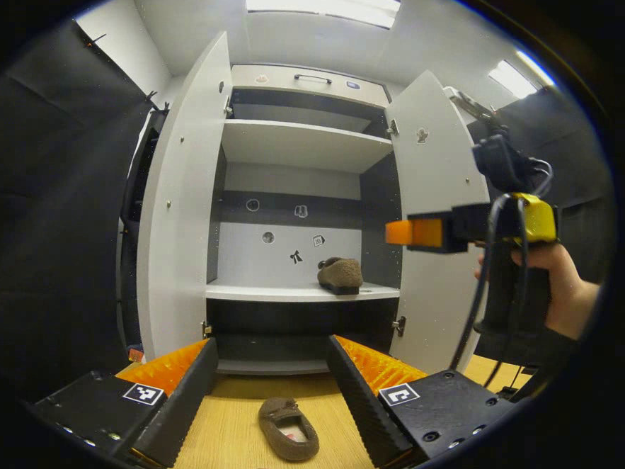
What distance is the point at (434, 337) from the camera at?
36.4 cm
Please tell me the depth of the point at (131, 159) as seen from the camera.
77.5 cm
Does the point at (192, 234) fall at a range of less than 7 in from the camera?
No
